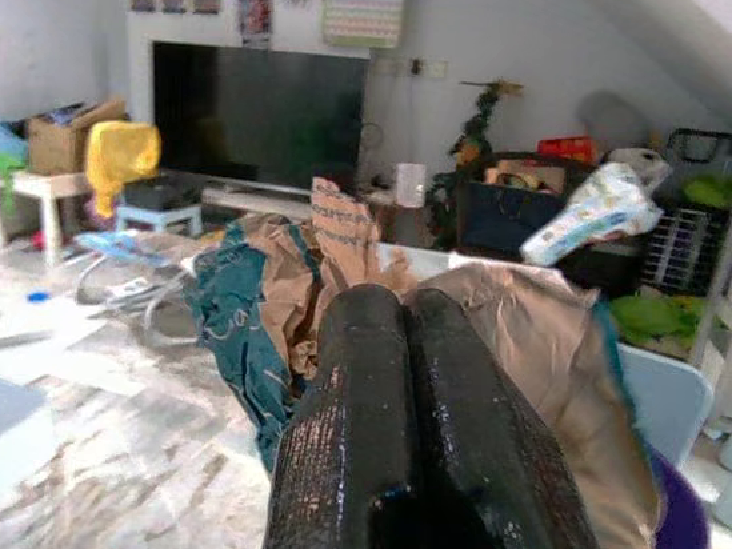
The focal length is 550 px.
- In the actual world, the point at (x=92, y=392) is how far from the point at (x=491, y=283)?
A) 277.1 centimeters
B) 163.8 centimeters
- B
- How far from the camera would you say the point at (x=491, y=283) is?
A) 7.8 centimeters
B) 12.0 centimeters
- B
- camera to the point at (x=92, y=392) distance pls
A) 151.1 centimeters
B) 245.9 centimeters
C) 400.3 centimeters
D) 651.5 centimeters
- A
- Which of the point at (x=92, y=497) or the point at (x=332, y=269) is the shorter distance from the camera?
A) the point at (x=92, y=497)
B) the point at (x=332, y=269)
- B
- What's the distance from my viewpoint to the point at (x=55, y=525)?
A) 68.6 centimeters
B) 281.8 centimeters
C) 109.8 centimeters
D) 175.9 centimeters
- C
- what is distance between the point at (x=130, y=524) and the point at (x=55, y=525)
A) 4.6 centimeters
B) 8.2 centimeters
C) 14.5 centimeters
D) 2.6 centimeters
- C
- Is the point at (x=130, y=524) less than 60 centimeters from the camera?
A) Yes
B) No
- B
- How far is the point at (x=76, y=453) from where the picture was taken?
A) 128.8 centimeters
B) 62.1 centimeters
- A
